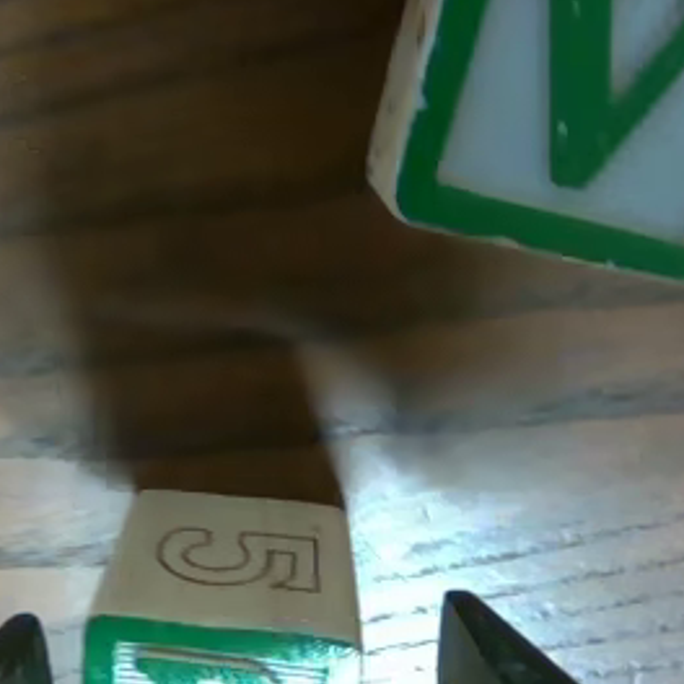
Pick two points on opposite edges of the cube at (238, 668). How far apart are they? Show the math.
True size ≈ 2.9 cm
Edges: (87, 656), (355, 678)
Size in pixels = √((355 - 87)² + (678 - 656)²) = 269 px
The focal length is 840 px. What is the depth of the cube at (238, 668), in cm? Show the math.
Depth = focal length × true size / size in pixels = 840 × 2.9 / 269 = 9.1 cm
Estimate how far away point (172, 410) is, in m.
0.114
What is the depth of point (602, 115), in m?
0.069
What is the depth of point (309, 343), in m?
0.109
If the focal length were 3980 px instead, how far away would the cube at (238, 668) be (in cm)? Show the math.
Depth = focal length × true size / size in pixels = 3980 × 2.9 / 269 = 42.9 cm
